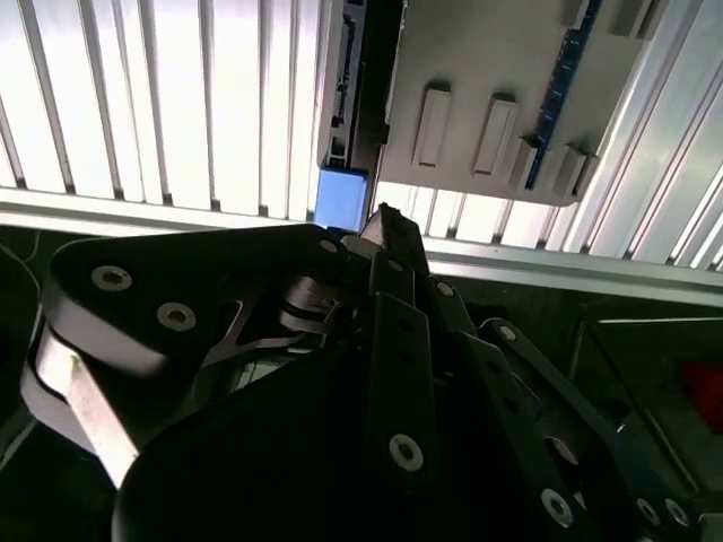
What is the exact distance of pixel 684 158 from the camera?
338 millimetres

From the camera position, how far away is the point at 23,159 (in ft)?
1.153

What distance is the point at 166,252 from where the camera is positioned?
0.086 meters

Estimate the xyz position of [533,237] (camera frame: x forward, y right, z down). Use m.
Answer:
(0.378, 0.147, -0.026)

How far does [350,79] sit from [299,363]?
0.417 ft

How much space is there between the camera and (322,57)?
0.308m

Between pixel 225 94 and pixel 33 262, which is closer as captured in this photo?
pixel 225 94

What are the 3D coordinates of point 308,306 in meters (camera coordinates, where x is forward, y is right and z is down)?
(0.111, -0.013, 0.009)

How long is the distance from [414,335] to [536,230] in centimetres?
31.8

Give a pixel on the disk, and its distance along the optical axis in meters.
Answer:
(342,198), 0.194 meters

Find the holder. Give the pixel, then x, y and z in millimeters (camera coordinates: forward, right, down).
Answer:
[487,67], at (301, 86, -136)

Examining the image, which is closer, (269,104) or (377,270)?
(377,270)

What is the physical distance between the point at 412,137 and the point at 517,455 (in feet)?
0.933

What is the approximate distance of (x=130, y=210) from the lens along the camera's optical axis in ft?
1.228

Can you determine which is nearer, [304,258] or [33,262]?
[304,258]

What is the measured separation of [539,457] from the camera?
0.073m

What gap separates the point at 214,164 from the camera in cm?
35.2

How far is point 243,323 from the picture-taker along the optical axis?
0.102 meters

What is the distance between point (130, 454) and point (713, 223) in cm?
45.0
